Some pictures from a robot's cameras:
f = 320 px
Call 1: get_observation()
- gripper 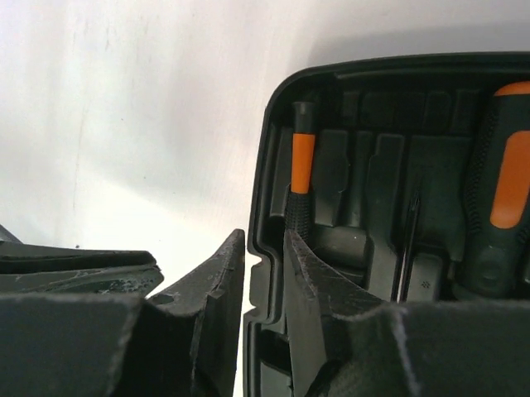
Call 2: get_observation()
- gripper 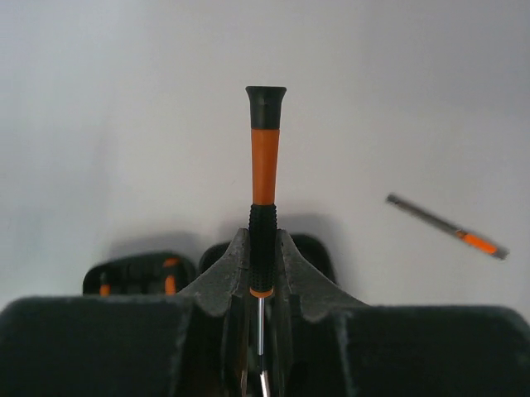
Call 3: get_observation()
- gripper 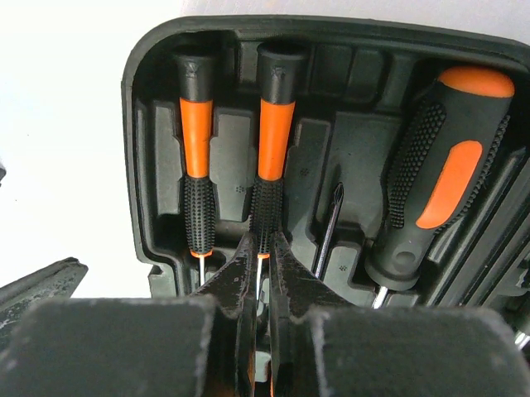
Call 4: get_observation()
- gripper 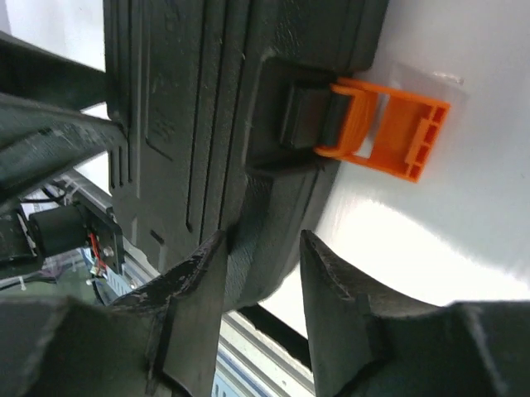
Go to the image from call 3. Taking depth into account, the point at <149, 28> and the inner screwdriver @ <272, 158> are 6cm apart.
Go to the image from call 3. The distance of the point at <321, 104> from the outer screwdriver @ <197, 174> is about 6cm.
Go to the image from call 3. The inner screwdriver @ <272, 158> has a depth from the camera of 13cm.
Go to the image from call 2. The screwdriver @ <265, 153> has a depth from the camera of 13cm.
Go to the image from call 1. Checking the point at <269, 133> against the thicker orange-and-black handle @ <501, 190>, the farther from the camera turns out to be the point at <269, 133>.
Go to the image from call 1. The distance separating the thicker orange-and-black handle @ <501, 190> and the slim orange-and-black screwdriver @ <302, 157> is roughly 9cm.
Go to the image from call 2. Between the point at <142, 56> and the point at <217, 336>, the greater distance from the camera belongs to the point at <142, 56>.
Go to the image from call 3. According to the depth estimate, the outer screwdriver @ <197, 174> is 14cm from the camera.
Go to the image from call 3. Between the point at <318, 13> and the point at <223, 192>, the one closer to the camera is the point at <318, 13>.
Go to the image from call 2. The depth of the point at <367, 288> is 34cm.
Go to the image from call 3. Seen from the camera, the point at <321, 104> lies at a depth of 13cm.
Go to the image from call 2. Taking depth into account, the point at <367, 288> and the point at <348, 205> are 9cm apart.
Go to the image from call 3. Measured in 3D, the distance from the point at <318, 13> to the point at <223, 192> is 8cm.
